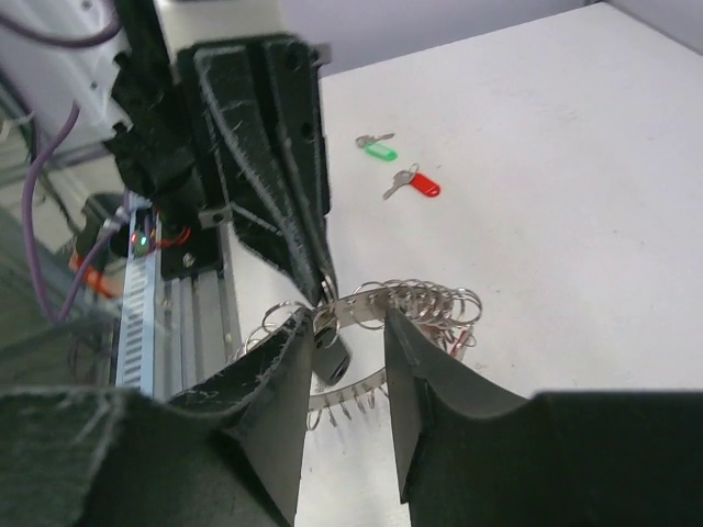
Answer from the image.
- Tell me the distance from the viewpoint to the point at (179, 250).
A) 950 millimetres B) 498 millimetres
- B
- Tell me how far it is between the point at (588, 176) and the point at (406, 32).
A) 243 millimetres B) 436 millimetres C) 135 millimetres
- B
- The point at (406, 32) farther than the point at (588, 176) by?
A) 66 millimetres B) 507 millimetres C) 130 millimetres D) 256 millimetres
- D
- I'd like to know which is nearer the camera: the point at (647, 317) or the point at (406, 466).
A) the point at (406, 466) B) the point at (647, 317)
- A
